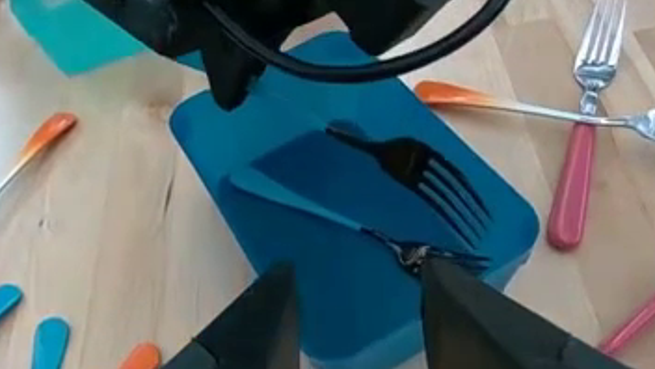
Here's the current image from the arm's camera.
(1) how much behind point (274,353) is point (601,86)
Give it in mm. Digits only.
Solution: 340
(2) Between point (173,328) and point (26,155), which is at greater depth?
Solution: point (26,155)
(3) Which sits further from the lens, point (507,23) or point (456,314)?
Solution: point (507,23)
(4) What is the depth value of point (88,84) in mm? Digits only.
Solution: 473
